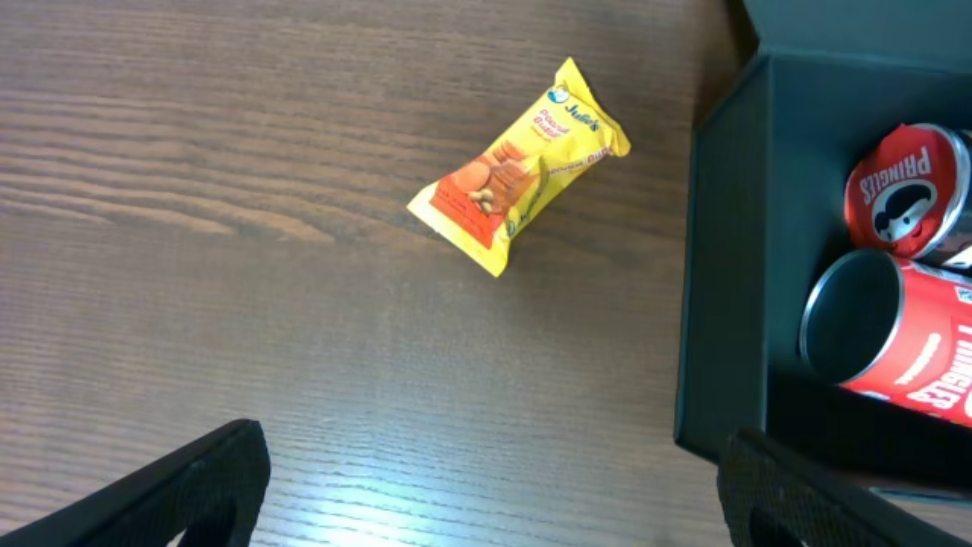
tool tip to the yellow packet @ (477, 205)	18.2 cm
